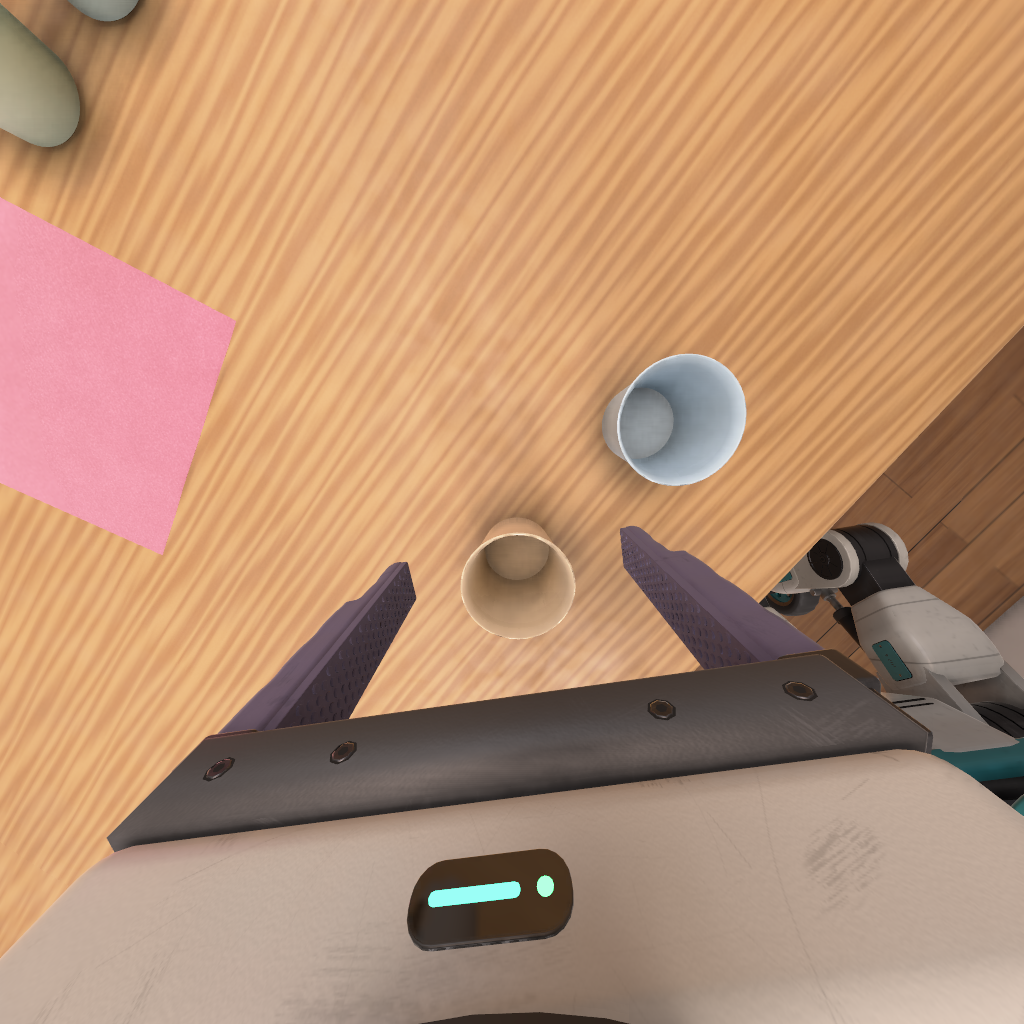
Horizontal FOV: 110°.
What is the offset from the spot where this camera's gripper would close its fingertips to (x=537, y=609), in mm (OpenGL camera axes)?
(19, -52, -96)

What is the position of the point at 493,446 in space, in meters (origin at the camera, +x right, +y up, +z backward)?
(-0.017, 0.060, -0.332)

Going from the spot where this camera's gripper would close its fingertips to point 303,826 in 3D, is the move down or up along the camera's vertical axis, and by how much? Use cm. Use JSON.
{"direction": "down", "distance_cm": 1.8}

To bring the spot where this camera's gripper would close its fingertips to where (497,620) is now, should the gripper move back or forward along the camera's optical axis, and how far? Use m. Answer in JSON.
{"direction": "forward", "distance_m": 0.082}

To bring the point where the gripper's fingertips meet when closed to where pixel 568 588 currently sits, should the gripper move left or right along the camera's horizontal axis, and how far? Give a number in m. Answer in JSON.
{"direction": "right", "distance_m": 0.041}

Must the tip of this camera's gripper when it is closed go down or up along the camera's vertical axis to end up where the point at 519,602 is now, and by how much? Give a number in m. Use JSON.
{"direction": "down", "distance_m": 0.051}

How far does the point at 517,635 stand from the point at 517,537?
0.326 ft

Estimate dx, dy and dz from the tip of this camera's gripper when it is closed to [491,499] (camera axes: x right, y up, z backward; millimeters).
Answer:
(-22, 42, -137)

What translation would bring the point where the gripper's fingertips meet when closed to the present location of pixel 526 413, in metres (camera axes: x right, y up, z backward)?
(0.011, 0.119, -0.119)

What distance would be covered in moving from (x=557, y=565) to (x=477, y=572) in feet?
0.229

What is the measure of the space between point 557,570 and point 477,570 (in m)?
0.070

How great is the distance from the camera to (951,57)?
266mm

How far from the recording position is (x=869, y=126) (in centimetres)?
27.5

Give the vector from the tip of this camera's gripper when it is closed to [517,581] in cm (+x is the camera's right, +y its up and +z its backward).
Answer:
(0.3, -3.9, -14.9)

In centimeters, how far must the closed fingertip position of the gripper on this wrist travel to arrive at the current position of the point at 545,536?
8.9

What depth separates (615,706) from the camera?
0.066 metres

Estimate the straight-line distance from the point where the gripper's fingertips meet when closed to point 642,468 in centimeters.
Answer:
13.6

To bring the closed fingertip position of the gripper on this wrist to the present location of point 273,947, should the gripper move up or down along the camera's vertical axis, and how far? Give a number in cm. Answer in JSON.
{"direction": "down", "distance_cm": 1.9}

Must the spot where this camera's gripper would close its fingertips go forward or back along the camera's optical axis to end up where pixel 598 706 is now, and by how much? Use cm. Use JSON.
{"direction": "back", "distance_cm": 13.9}

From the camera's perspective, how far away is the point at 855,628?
737 millimetres
